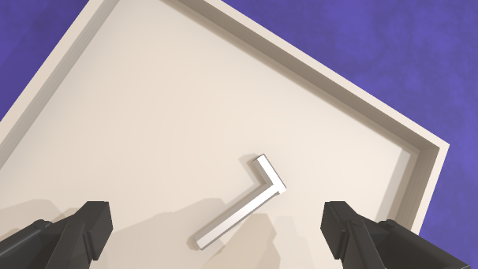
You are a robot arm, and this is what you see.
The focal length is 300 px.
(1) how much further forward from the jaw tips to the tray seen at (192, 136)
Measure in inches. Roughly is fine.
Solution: 2 in along the approach axis.
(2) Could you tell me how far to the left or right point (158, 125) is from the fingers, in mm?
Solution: About 36 mm left, I think.
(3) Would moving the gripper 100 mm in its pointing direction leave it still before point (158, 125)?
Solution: No
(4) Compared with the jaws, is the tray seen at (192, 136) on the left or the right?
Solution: Left, that's it.
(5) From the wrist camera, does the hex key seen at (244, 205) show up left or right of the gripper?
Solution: The hex key seen at (244, 205)? right.
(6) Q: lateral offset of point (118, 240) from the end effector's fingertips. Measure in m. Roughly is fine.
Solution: Maybe 0.06 m left.
